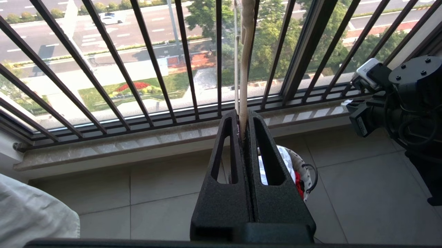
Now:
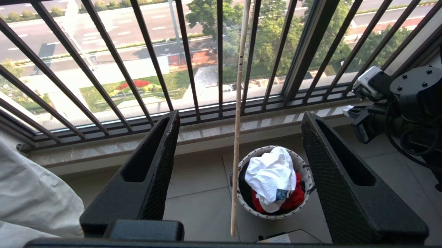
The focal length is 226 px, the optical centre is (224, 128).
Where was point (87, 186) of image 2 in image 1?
[85, 186]
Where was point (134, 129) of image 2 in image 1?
[132, 128]
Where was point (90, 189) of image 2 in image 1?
[89, 189]
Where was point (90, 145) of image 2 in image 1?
[87, 144]
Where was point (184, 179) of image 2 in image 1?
[182, 179]
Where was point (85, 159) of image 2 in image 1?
[82, 159]
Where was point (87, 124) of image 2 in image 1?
[85, 123]
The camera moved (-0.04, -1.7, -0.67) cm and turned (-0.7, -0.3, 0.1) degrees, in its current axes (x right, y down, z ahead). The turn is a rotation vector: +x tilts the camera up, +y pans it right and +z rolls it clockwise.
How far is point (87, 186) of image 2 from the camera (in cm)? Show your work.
In image 1: (85, 186)
Lens distortion: small
Without the rotation = (85, 186) rotated by (0.7, 0.3, -0.1) degrees = (87, 183)
Disparity in y = 183 − 186 = -3 px, too small to triangulate
Depth ≈ 120.0 cm
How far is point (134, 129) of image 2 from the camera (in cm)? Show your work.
In image 1: (132, 128)
Lens distortion: small
Without the rotation = (132, 128) rotated by (0.7, 0.3, -0.1) degrees = (133, 125)
Disparity in y = 125 − 129 = -4 px, too small to triangulate
Depth ≈ 106.1 cm
